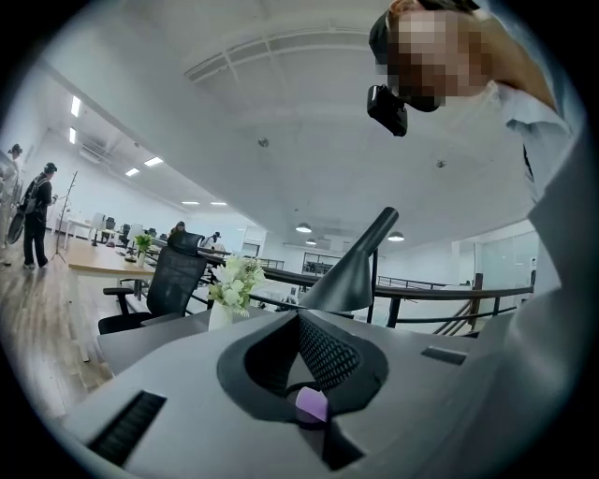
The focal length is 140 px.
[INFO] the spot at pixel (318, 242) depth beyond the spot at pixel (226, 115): 546 cm
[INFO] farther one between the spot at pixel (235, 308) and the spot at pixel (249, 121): the spot at pixel (249, 121)
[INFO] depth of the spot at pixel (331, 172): 327 cm
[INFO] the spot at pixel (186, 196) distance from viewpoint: 504 cm
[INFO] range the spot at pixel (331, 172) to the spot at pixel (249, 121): 217 cm
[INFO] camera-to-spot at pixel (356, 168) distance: 299 cm
